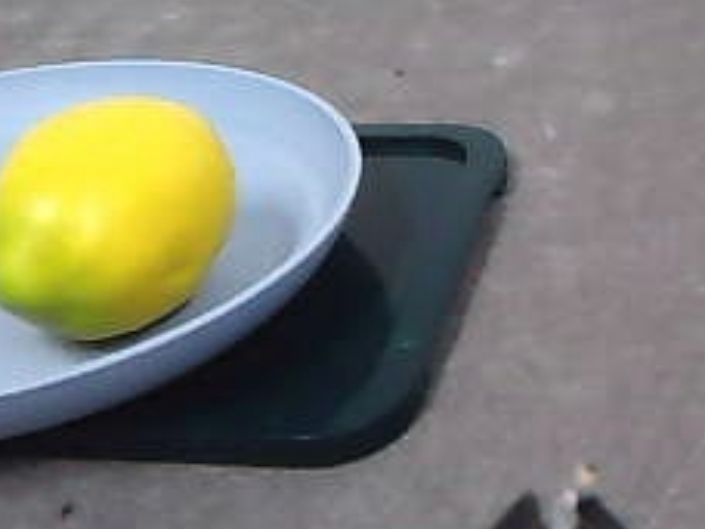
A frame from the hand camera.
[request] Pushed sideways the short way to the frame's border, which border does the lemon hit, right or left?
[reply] left
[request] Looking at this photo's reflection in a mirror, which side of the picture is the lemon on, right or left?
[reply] right
